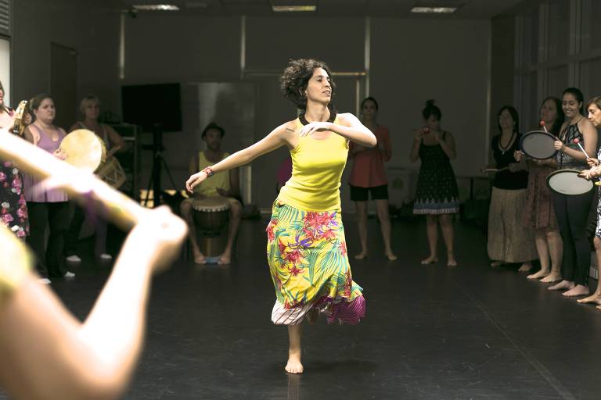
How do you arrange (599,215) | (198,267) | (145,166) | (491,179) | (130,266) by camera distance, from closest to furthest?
(130,266)
(599,215)
(198,267)
(491,179)
(145,166)

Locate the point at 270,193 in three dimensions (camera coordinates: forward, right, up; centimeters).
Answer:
(1331, -47, 10)

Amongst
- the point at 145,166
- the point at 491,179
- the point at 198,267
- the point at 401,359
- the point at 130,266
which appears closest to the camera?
the point at 130,266

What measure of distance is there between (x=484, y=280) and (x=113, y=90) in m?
7.08

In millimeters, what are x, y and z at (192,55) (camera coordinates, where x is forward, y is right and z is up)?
(13055, -1657, 2220)

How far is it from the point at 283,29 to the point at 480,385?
9819mm

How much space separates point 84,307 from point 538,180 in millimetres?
3680

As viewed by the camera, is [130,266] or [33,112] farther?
[33,112]

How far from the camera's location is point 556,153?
632 centimetres

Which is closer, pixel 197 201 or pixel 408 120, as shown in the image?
pixel 197 201

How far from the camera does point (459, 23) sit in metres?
12.9

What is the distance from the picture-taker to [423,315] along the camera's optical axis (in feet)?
18.2

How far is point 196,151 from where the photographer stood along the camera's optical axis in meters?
13.1

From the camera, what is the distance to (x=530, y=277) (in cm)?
698

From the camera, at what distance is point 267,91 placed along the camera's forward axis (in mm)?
13172

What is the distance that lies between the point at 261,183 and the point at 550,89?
4903 mm

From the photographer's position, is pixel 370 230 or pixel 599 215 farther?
pixel 370 230

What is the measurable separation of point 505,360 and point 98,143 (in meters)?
3.62

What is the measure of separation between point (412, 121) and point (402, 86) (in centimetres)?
56

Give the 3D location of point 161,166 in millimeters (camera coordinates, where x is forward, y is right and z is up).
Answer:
(12266, -1995, 489)

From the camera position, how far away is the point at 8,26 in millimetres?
7121

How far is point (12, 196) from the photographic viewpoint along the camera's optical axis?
5.71 metres

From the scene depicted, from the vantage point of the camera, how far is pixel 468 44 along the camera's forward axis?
13.0 meters
